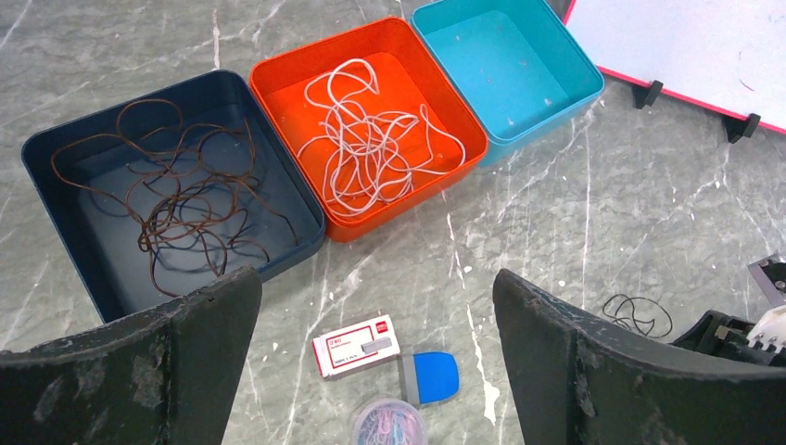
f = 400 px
**Left or right of the gripper: the navy tray near column 96, row 227?
A) right
B) left**
B) left

**how far away is the orange tray near column 383, row 42 from the camera in this shot
A) 68.3 cm
B) 101.9 cm
C) 45.7 cm
D) 152.1 cm**
C) 45.7 cm

**In the approach direction, what's the distance between the fingertips and the navy tray near column 96, row 227?
A) 13.8 cm
B) 8.3 cm**
A) 13.8 cm

